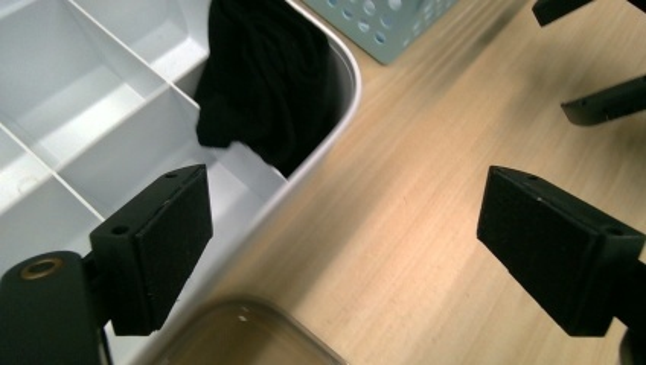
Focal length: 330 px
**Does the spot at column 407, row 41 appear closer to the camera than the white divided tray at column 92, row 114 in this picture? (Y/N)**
N.

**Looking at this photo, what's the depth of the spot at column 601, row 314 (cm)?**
About 6.7 centimeters.

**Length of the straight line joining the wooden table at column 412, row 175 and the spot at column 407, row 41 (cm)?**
About 9.9 centimeters.

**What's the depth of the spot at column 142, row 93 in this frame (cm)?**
About 20.2 centimeters.

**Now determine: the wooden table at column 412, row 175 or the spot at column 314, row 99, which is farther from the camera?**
The wooden table at column 412, row 175.

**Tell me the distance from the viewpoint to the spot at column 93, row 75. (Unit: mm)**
About 206 millimeters.

